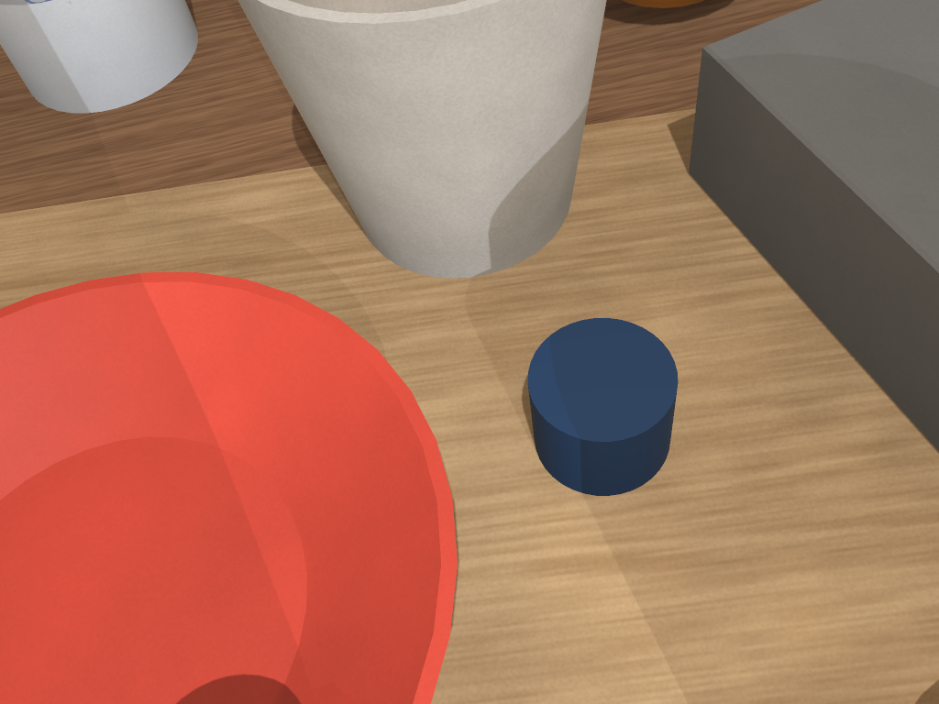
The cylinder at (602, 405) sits 182 mm from the camera.
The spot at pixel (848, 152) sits 189 mm from the camera.
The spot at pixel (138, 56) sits 288 mm from the camera.
